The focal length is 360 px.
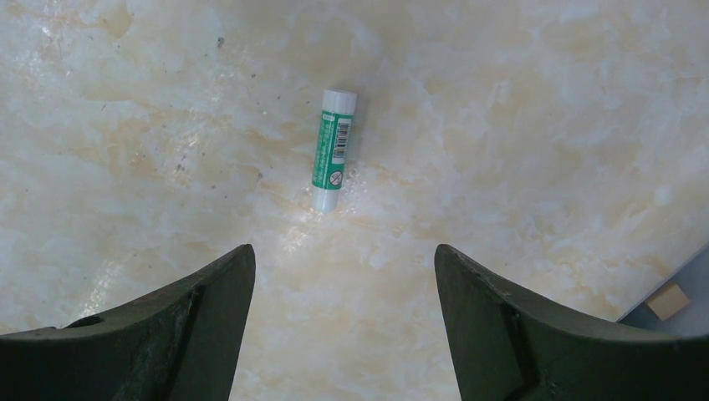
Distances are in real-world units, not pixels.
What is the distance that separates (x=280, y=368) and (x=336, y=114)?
21.8 cm

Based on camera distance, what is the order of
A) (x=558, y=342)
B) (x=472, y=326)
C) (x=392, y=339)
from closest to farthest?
(x=558, y=342), (x=472, y=326), (x=392, y=339)

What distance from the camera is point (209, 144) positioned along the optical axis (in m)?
0.232

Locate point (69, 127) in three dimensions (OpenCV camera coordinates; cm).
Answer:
(-17.8, -4.7, 22.3)

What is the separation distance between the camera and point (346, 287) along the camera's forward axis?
27.9 cm

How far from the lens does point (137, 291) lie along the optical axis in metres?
0.267

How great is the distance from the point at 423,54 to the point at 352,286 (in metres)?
0.172

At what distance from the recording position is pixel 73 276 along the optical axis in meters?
0.260

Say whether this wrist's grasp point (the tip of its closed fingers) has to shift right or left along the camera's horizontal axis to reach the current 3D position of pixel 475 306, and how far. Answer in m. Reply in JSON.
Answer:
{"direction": "right", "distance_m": 0.038}

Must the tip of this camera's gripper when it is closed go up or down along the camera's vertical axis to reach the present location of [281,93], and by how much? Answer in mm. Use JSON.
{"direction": "up", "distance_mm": 89}

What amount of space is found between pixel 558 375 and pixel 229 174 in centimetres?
22.0

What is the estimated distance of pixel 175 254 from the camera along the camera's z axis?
0.849ft

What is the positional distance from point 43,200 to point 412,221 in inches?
9.87

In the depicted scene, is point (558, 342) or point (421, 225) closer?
point (558, 342)

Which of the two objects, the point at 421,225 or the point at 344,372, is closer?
the point at 421,225

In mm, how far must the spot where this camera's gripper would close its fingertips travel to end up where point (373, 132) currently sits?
111

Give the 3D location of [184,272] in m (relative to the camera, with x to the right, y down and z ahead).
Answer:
(-0.125, 0.051, 0.264)

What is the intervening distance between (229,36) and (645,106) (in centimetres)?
27.5

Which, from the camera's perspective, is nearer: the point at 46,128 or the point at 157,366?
the point at 157,366

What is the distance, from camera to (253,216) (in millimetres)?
252

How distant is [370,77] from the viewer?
0.224m

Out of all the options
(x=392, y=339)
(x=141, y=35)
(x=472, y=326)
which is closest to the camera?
(x=472, y=326)

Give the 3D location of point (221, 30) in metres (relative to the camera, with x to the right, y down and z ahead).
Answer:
(-0.078, -0.101, 0.209)

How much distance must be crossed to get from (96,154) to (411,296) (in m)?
0.242

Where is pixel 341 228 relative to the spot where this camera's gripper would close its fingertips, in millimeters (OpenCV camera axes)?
(-6, -2, 111)

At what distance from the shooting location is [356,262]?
0.271 meters

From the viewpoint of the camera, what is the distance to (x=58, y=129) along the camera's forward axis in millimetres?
222
